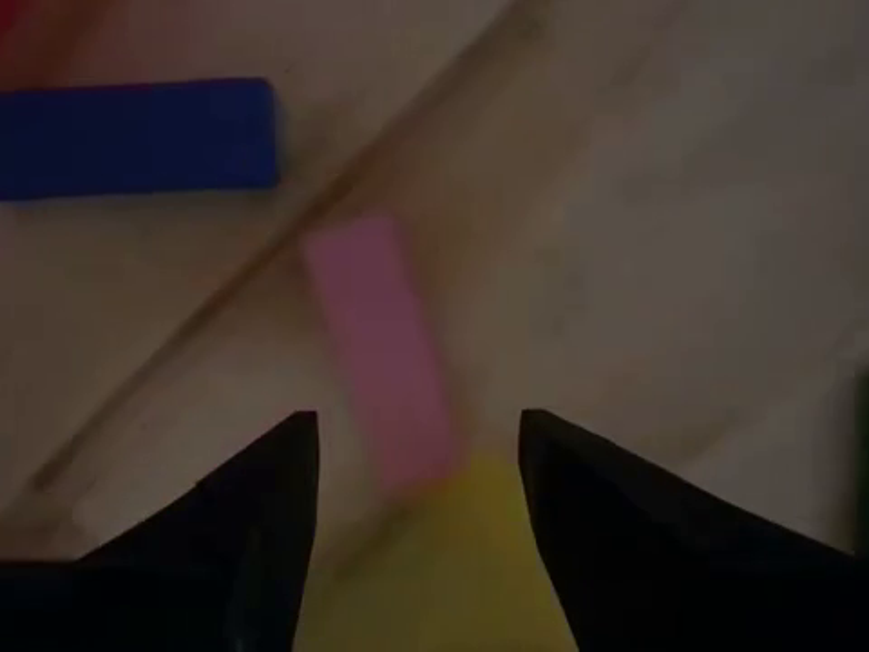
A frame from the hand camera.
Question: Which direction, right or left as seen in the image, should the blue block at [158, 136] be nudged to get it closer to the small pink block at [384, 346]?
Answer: right

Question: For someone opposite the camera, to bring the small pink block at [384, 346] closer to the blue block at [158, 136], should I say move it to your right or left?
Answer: right

